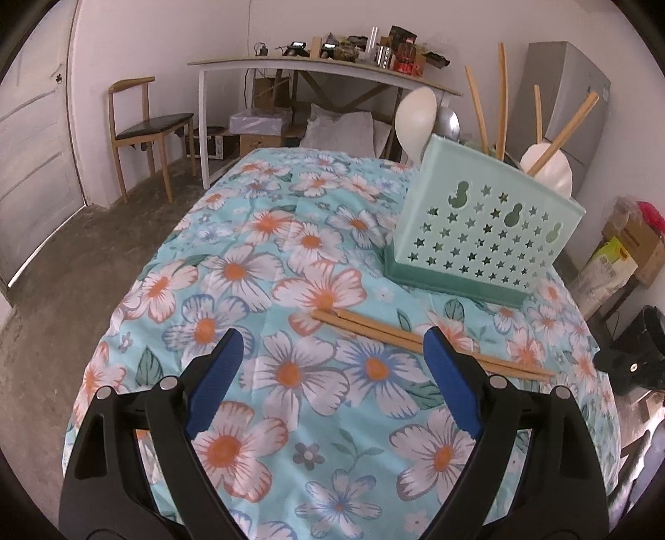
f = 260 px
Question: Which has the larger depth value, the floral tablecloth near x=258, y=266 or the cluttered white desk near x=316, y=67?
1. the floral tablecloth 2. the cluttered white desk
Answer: 2. the cluttered white desk

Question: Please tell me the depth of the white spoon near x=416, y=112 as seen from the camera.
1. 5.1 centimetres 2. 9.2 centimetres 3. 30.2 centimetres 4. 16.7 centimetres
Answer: 4. 16.7 centimetres

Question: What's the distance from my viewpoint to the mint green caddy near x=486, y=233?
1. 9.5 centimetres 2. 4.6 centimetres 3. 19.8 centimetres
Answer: 3. 19.8 centimetres

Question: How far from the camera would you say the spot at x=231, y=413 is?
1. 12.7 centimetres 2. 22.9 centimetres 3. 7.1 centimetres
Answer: 1. 12.7 centimetres

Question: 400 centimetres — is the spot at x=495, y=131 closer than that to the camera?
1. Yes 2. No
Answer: 1. Yes

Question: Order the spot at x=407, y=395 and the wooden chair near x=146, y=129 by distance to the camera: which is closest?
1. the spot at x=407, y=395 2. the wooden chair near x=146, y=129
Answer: 1. the spot at x=407, y=395

